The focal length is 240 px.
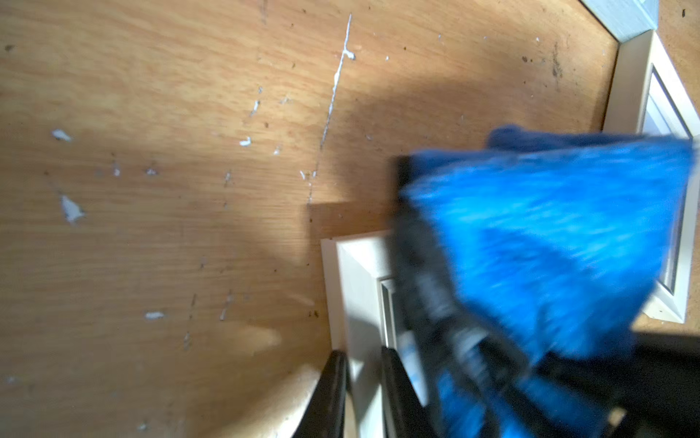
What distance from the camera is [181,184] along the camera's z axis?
8.5cm

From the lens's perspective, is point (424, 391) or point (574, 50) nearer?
point (424, 391)

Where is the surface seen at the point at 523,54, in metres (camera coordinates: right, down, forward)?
(0.113, -0.105, 0.165)

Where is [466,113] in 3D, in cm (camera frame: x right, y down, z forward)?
(6.4, -5.8, 14.3)

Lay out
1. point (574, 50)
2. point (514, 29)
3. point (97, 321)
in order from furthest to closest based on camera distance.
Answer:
point (574, 50) > point (514, 29) > point (97, 321)

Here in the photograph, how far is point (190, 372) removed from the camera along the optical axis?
86mm

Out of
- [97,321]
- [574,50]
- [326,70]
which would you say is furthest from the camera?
[574,50]

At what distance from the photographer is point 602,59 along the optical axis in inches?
8.29

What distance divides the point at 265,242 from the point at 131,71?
0.068 m

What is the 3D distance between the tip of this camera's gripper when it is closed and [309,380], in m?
0.025

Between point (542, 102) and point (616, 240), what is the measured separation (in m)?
0.138

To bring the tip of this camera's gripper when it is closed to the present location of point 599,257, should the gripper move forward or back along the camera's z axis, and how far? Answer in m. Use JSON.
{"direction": "back", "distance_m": 0.018}

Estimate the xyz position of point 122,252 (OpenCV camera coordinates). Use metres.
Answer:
(-0.075, 0.010, 0.079)

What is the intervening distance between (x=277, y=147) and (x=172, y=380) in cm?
8.6

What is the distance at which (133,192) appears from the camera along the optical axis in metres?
0.080

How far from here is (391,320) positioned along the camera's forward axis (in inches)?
3.82

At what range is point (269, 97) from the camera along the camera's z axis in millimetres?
98

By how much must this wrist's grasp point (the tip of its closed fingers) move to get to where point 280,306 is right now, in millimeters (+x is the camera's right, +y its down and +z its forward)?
(-31, -18, 3)

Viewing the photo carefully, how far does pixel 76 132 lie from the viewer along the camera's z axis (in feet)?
0.245

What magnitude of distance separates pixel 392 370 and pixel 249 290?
0.191 feet

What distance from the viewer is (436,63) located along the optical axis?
5.27 inches

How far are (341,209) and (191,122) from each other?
63 millimetres

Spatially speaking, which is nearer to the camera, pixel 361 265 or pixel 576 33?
pixel 361 265

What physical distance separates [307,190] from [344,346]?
0.059 m

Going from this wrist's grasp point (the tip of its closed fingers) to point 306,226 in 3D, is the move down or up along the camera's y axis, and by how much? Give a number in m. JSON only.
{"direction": "up", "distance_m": 0.048}

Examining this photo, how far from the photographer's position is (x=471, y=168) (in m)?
0.076

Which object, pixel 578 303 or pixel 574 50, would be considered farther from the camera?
pixel 574 50
